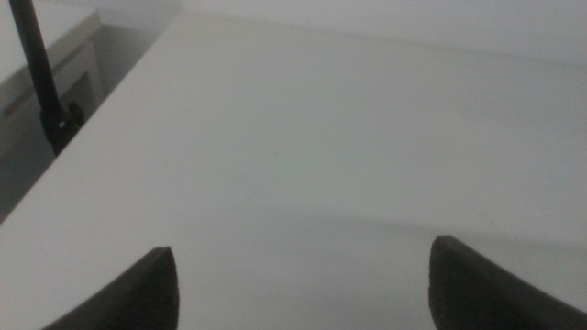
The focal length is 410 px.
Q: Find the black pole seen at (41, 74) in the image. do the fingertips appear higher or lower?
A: lower
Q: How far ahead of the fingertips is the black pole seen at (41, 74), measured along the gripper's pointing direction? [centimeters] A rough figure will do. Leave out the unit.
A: 30
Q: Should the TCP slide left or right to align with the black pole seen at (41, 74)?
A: left
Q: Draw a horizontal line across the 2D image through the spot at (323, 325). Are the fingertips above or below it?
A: above
